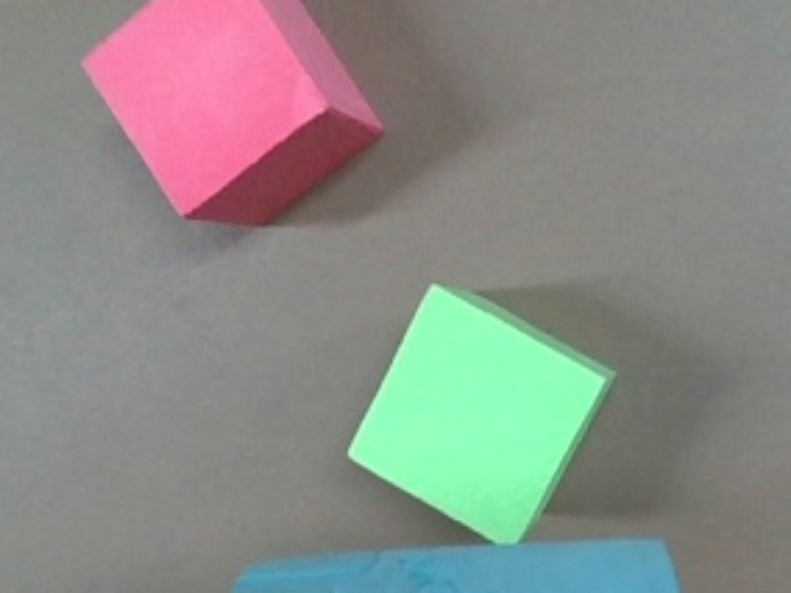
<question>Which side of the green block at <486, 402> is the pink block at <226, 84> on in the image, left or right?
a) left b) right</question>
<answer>a) left</answer>
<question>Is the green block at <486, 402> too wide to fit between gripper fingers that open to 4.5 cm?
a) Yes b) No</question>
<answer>a) Yes</answer>
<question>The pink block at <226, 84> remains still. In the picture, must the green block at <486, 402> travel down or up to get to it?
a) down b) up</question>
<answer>b) up</answer>
